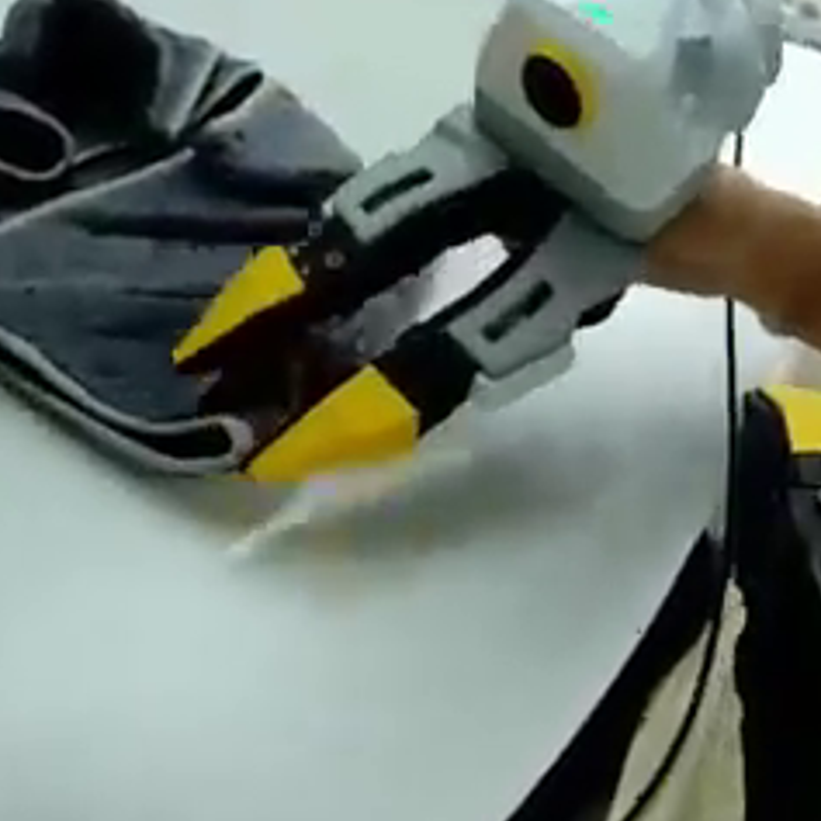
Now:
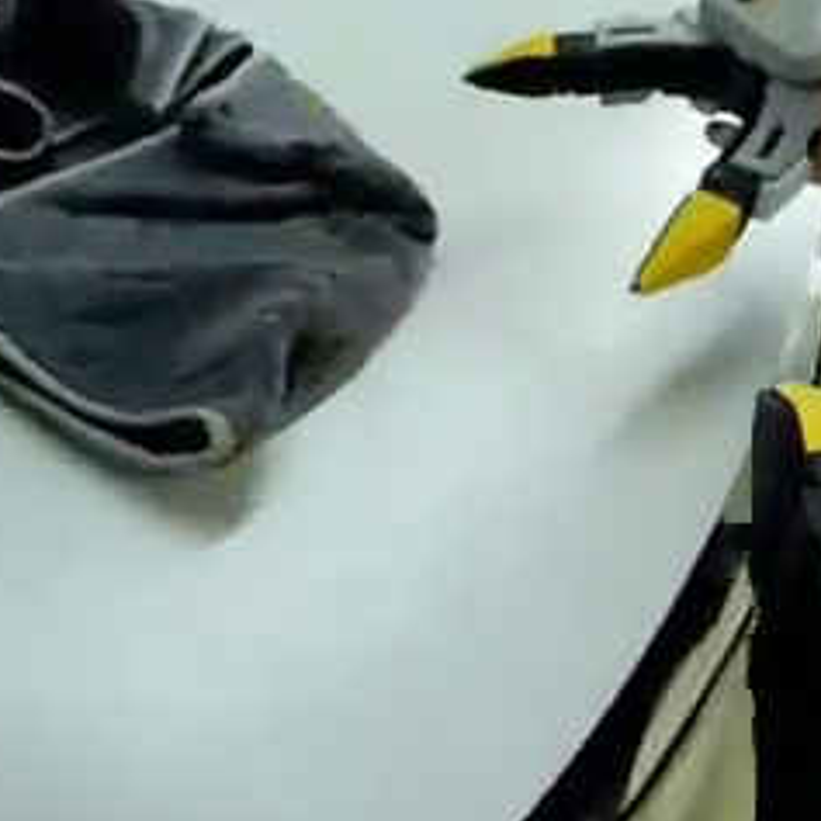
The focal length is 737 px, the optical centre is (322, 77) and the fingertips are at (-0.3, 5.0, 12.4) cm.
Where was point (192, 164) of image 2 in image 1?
[206, 188]
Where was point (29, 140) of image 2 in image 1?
[50, 161]
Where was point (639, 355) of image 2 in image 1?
[629, 366]
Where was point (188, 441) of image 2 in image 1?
[210, 447]
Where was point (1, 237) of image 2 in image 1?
[27, 255]
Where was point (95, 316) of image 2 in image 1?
[119, 332]
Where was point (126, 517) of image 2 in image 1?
[145, 520]
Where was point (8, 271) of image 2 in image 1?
[36, 288]
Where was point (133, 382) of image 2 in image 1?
[156, 393]
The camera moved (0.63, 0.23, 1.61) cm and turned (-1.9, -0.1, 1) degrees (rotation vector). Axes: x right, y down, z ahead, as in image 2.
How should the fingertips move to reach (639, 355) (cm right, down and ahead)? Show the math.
In image 1: (629, 366)
Lens distortion: too large to triangulate
Depth ≈ 28.4 cm
Right of the camera ≈ 13.8 cm
Down from the camera ≈ 12.1 cm
Offset = (right, down, depth) - fingertips = (13.8, 12.1, 28.4) - (-0.3, 5.0, 12.4) = (14.1, 7.1, 16.0) cm
If I closed now, would that point be between the fingertips? no
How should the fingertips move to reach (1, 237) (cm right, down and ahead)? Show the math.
In image 1: (27, 255)
Lens distortion: too large to triangulate
Depth ≈ 26.4 cm
Right of the camera ≈ -12.6 cm
Down from the camera ≈ 6.3 cm
Offset = (right, down, depth) - fingertips = (-12.6, 6.3, 26.4) - (-0.3, 5.0, 12.4) = (-12.3, 1.3, 14.0) cm
If I closed now, would that point be between the fingertips? no
